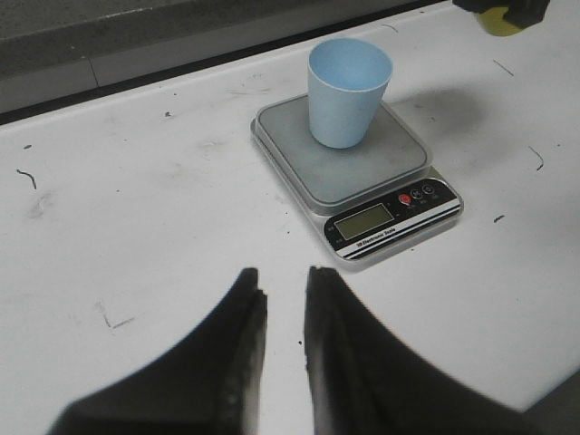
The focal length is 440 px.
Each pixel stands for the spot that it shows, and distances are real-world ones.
distance from the point at [42, 266] to the point at [495, 152]: 47.4 cm
measured depth of the point at [42, 266]: 38.5 cm
distant one of the point at [418, 396], the point at [495, 152]: The point at [495, 152]
more distant of the point at [10, 149] / the point at [344, 25]: The point at [344, 25]
additional distance the point at [521, 303] beyond the point at [253, 331]: 29.4 cm
straight-line distance the point at [418, 396] to the point at [344, 25]: 64.7 cm
straight-line distance the point at [521, 303] to the point at [253, 331]: 36.7 cm
